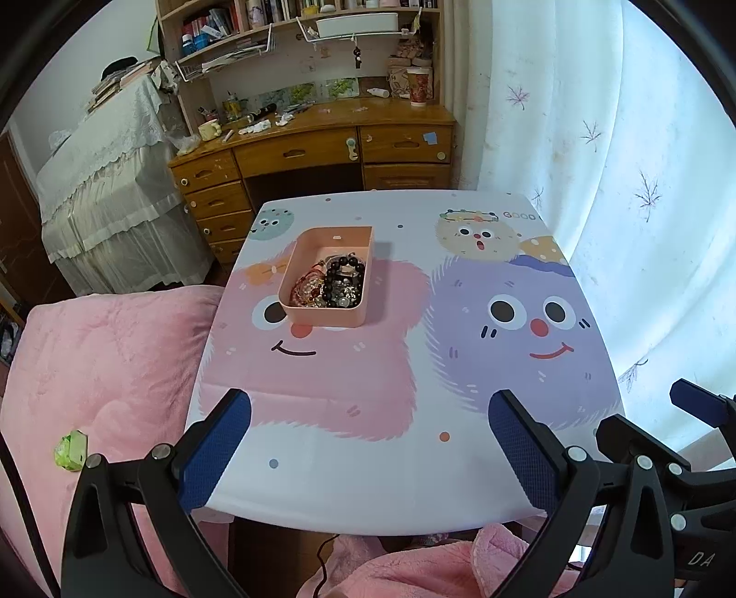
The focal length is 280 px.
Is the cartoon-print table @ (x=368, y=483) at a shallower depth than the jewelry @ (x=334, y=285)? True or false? true
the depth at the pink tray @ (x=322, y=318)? roughly 39.8 cm
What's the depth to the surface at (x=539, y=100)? roughly 41.1 cm
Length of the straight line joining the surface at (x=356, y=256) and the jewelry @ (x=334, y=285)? roughly 8.8 cm
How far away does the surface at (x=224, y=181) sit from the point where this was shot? roughly 99.2 cm
